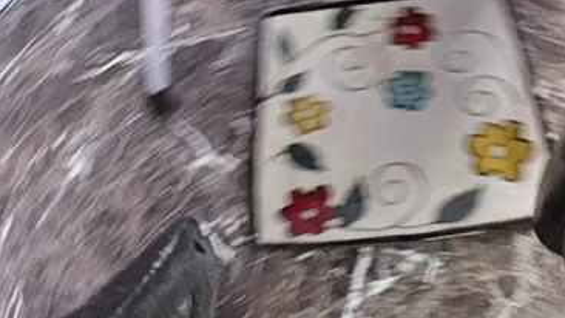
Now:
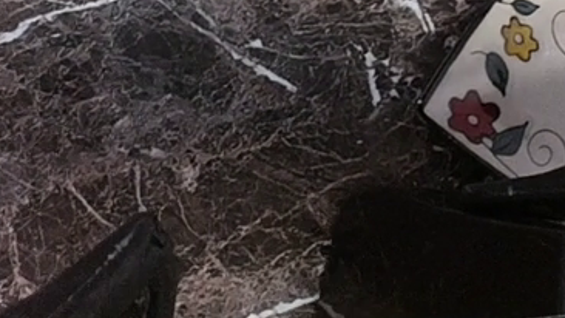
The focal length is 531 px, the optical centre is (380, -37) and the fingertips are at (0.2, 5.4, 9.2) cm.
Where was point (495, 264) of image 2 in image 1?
out of view
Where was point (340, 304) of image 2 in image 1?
out of view
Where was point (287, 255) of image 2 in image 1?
out of view
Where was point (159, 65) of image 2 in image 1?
out of view
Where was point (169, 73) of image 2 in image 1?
out of view
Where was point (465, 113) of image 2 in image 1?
[300, 214]
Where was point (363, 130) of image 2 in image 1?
[237, 287]
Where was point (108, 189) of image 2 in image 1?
out of view
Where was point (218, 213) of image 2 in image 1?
out of view
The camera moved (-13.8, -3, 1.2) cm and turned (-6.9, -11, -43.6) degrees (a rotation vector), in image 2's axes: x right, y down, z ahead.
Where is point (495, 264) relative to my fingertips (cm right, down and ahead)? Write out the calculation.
Match in image 1: out of view, so can't triangulate
Estimated depth ≈ 15.7 cm
Right of the camera ≈ 3.9 cm
Down from the camera ≈ 10.2 cm
From the fingertips = (right, down, depth) - fingertips = (3.9, 10.2, 15.7) - (0.2, 5.4, 9.2) = (3.7, 4.8, 6.5) cm
Between the fingers? no
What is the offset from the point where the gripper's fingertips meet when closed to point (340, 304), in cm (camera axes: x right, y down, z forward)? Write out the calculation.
Match in image 1: out of view, so can't triangulate
Estimated depth ≈ 26.0 cm
Right of the camera ≈ -2.3 cm
Down from the camera ≈ 19.5 cm
From the fingertips = (right, down, depth) - fingertips = (-2.3, 19.5, 26.0) - (0.2, 5.4, 9.2) = (-2.5, 14.1, 16.8) cm
Between the fingers? no
